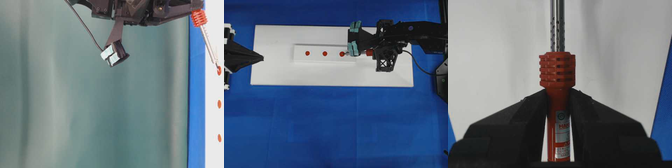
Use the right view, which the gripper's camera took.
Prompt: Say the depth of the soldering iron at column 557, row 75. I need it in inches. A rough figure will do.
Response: 6 inches.

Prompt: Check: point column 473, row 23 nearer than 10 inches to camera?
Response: Yes.

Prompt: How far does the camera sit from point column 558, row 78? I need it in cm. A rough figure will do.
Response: 15 centimeters.

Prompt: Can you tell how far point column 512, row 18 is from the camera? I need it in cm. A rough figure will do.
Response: 21 centimeters.

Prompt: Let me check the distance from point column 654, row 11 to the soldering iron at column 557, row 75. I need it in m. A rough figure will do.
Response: 0.13 meters.

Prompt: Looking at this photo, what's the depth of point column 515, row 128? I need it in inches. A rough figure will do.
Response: 3 inches.

